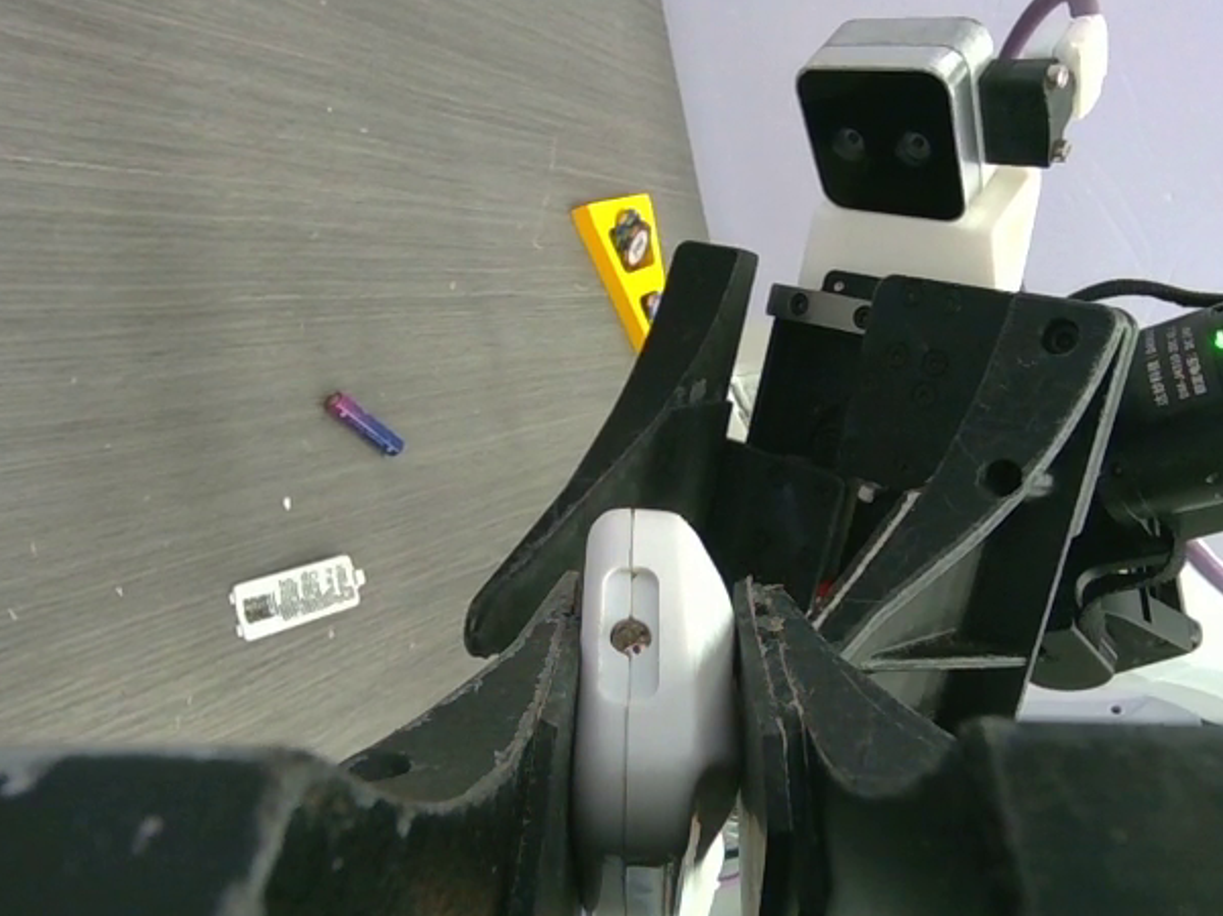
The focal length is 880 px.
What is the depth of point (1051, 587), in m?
0.189
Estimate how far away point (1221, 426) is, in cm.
23.7
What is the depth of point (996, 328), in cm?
19.9
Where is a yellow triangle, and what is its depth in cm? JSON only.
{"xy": [613, 222], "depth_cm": 64.7}
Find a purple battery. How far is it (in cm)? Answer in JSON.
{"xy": [342, 406], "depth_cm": 41.5}
